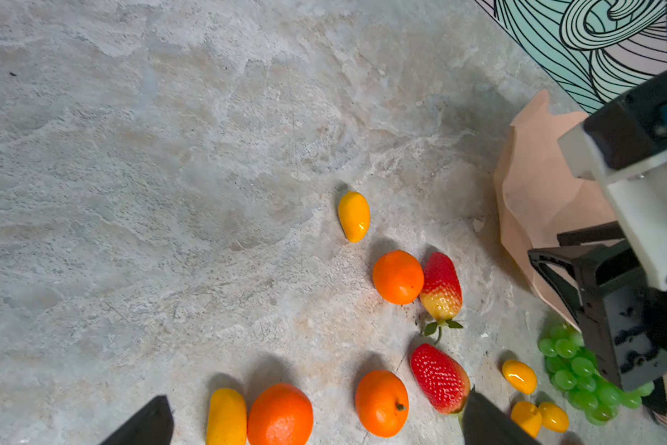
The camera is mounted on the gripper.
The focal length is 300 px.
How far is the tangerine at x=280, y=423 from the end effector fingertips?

About 10.9 cm.

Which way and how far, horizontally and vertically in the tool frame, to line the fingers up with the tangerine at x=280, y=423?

Left by 2.3 cm, down by 9.3 cm.

